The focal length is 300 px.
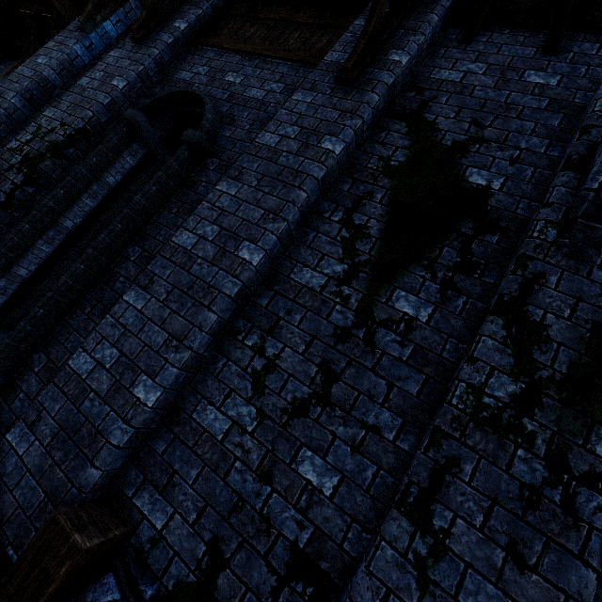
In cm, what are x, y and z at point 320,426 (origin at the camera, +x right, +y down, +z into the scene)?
(15, 100, 239)

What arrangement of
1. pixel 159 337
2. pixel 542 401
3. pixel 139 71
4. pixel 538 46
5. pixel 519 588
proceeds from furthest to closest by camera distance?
pixel 139 71 > pixel 538 46 > pixel 159 337 > pixel 542 401 > pixel 519 588

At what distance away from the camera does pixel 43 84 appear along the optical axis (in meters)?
5.39

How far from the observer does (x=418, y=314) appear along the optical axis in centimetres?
258

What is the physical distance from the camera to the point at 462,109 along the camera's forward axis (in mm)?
3377

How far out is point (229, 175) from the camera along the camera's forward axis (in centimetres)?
331

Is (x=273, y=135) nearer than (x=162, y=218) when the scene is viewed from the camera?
Yes

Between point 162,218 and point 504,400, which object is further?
point 162,218

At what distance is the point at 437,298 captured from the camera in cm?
260

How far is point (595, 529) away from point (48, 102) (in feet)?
28.6

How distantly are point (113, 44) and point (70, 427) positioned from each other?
706 centimetres

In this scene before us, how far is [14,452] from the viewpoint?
99.7 inches

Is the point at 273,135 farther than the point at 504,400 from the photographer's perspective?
Yes

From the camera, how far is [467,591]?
1646 mm

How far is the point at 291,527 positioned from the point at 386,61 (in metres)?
4.75

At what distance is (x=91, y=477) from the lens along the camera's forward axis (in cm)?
233

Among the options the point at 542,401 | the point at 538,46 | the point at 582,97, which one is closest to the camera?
the point at 542,401

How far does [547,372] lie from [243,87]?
4.96 m

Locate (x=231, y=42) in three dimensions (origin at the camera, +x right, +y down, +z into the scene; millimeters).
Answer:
(-1114, -4162, 4852)

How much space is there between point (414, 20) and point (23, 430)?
6.05 m

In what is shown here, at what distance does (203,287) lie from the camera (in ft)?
9.18

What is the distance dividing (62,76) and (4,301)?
14.8 feet

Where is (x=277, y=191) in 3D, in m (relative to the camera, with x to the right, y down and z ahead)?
(-0.25, -1.12, 3.08)
